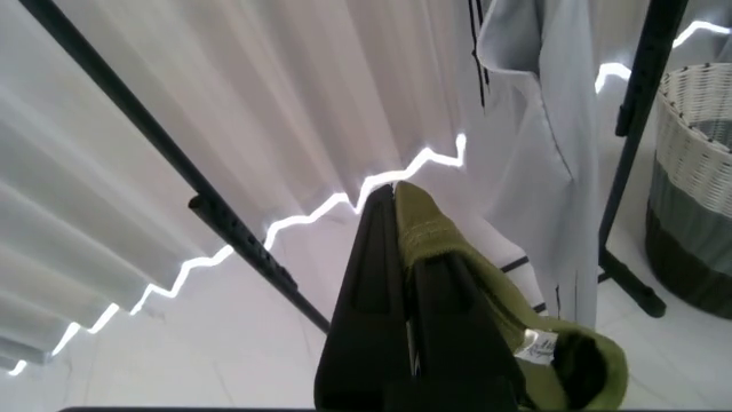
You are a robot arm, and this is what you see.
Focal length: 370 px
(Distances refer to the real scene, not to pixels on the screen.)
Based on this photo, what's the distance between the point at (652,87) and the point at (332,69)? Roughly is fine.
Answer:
78 cm.
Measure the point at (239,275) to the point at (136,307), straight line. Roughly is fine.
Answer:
43 cm.
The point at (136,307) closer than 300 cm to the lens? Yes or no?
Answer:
Yes.
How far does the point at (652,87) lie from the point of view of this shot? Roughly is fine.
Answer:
61 cm.
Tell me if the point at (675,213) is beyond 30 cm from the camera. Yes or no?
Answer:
Yes.
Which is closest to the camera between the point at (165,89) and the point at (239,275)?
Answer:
The point at (165,89).
